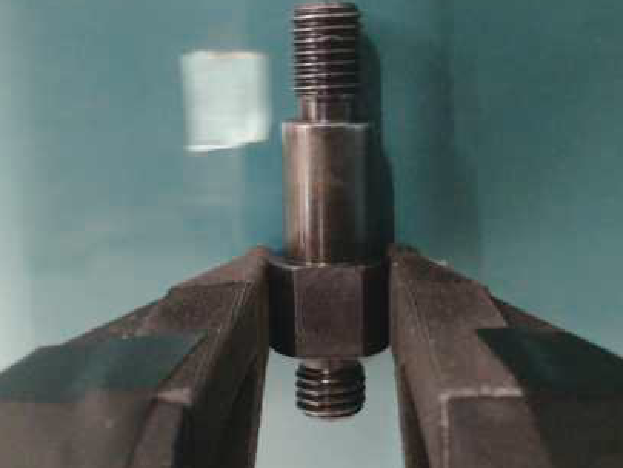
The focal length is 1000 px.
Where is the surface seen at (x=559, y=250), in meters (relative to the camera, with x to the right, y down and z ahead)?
(0.042, 0.003, 0.168)

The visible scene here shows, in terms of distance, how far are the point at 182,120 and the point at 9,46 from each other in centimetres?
2.8

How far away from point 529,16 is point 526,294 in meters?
0.047

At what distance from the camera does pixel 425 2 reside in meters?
0.157

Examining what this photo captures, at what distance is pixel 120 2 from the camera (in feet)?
0.503

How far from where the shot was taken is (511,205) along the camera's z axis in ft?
0.545

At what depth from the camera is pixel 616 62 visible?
0.525 feet

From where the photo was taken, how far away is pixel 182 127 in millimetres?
159

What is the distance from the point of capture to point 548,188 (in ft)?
0.544

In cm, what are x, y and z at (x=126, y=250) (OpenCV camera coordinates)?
(-3.0, 0.3, 16.7)

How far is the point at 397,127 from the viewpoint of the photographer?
0.162 metres

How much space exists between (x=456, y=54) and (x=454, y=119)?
0.010 meters

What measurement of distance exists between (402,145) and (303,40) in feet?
0.077

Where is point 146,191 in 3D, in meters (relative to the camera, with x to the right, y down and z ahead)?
(-0.027, -0.007, 0.164)

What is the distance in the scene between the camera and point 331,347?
155 mm

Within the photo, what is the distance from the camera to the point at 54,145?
0.161 metres

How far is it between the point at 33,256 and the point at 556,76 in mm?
91

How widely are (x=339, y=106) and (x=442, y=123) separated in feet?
0.059
